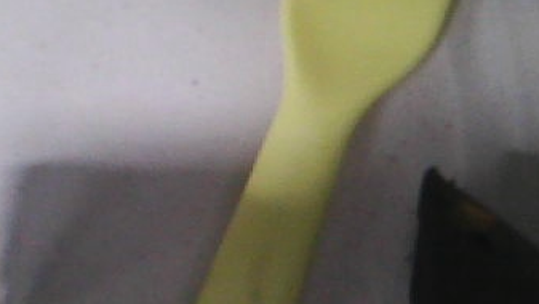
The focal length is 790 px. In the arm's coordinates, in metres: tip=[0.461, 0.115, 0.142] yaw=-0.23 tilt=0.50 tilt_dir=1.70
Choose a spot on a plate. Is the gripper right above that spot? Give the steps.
Plate: at (48, 53)
Going straight down, the gripper lands at: (215, 248)
Offset right in the image ≈ -0.029 m
Offset up in the image ≈ 0.033 m
Image right, in the arm's axes = (cos(yaw), sin(yaw)) = (cos(-0.23), sin(-0.23)) = (0.974, -0.228)
Image up, in the arm's axes = (-sin(yaw), cos(yaw)) = (0.228, 0.974)
Move = offset right × image right + offset up × image up = -0.029 × (0.974, -0.228) + 0.033 × (0.228, 0.974) = (-0.021, 0.039) m
Goal = tip + move = (0.461, 0.115) + (-0.021, 0.039) = (0.440, 0.154) m
Distance to move = √((-0.021)² + 0.039²) = 0.044 m
Lined up (within 0.02 m)? 0.044 ≥ 0.02, so no
